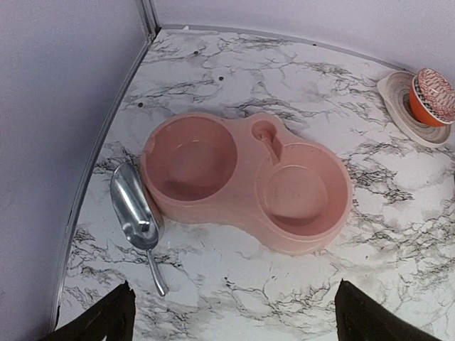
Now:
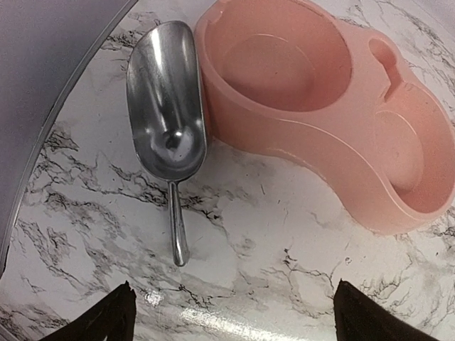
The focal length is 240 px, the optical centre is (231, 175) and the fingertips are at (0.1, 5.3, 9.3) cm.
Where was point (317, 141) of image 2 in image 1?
[221, 211]
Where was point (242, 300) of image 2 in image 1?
[206, 313]
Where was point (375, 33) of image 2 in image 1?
[258, 116]
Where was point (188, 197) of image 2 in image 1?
[161, 256]
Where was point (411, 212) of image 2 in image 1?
[300, 237]
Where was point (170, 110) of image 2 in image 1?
[138, 211]
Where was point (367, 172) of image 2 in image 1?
[256, 221]
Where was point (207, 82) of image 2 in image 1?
[151, 193]
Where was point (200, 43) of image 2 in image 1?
[143, 170]
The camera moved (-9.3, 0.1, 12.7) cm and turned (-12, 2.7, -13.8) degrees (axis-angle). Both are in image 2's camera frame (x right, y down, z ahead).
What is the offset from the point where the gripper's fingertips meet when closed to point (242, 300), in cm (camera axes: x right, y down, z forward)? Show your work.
Match in image 1: (206, 313)
Lens distortion: too large to triangulate
Depth by eye ≈ 18.4 cm
Right of the camera ≈ 0.9 cm
Down from the camera ≈ 10.6 cm
Offset = (right, down, depth) − fingertips = (0.9, 10.6, 18.4) − (0.1, 5.3, 9.3) = (0.8, 5.3, 9.1) cm
If I closed now, would that point be between the fingertips? no
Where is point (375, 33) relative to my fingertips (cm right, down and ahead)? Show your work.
Match in image 1: (258, 116)
Lens distortion: too large to triangulate
Depth by eye ≈ 17.8 cm
Right of the camera ≈ 14.0 cm
Down from the camera ≈ -13.9 cm
Offset = (right, down, depth) − fingertips = (14.0, -13.9, 17.8) − (0.1, 5.3, 9.3) = (13.9, -19.2, 8.5) cm
If I closed now, would that point be between the fingertips? no
